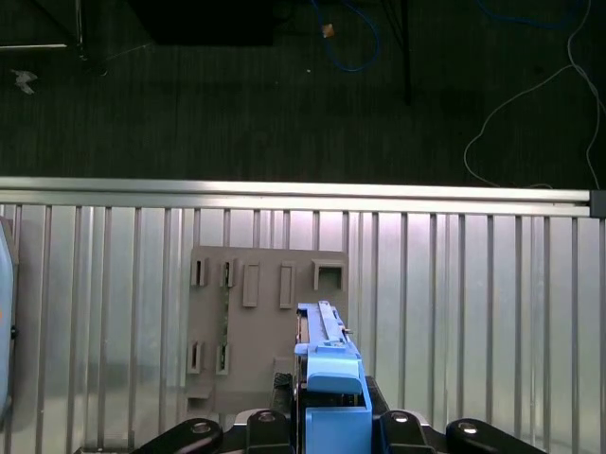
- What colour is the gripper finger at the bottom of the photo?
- Light blue
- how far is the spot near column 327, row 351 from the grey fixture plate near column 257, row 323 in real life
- Around 36.9 cm, point to point.
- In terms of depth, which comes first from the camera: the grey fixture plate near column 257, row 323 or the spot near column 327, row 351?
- the spot near column 327, row 351
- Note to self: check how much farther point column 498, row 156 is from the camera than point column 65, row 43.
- About 19.1 cm further away.
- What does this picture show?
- A robot's gripper reaches over a flat plate with raised slots and brackets, lying on a grooved metal work surface, with a dark floor and loose cables beyond.
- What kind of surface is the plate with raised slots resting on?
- A grooved, silvery metal table
